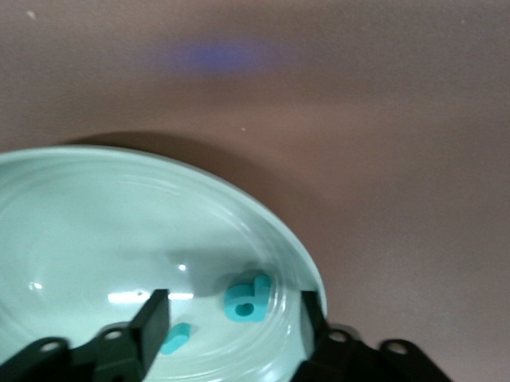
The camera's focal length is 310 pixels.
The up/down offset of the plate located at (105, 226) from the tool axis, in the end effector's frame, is 46 millimeters up.
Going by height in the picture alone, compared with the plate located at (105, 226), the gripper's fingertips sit lower.
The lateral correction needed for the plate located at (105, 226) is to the left.
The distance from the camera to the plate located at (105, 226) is 142 millimeters.
